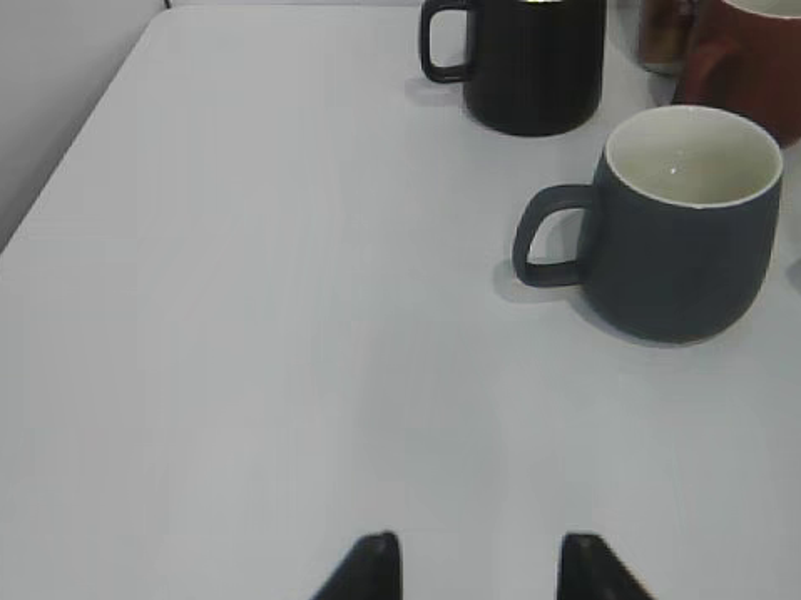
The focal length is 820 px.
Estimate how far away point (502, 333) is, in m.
0.398
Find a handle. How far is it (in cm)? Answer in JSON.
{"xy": [567, 196], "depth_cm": 37.1}
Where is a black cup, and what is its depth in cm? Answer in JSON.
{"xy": [530, 74], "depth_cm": 49.0}
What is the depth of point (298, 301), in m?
0.414
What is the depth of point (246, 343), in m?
0.394
